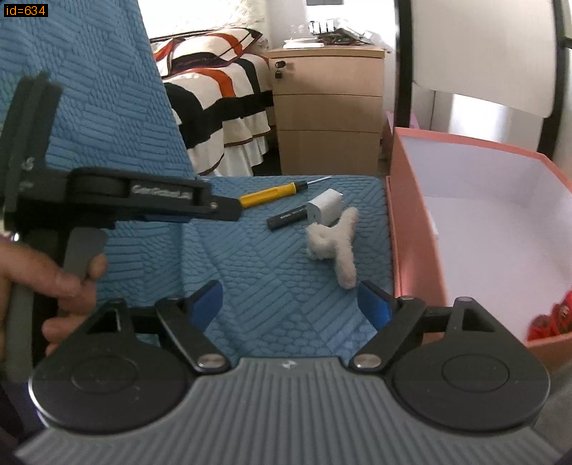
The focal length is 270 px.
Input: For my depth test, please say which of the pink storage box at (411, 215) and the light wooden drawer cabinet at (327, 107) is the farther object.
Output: light wooden drawer cabinet
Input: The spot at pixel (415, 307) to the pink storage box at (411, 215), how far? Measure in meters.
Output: 0.183
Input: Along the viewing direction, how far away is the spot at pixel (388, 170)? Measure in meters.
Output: 1.189
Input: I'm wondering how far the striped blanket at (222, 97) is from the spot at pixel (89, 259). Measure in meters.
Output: 0.673
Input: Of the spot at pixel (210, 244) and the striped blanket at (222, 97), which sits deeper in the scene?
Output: striped blanket at (222, 97)
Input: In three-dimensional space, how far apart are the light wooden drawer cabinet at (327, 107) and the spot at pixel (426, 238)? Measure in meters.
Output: 0.830
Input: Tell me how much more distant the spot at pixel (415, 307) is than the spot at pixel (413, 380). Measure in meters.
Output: 0.036
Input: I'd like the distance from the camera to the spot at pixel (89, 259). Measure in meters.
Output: 0.135
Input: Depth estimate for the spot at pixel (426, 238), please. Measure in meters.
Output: 0.189
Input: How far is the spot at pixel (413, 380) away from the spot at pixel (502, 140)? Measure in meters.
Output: 0.808
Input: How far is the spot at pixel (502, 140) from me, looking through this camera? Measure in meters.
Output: 0.549
